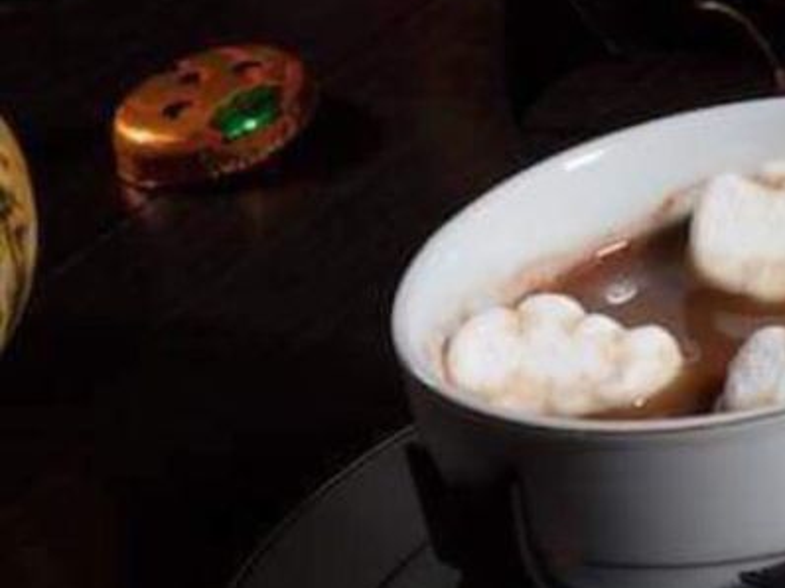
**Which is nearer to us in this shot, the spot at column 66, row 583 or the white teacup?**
The white teacup.

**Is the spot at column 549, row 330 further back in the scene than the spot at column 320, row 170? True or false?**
False.

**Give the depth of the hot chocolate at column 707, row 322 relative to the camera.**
73.3cm.

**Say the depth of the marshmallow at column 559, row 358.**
71.9cm.

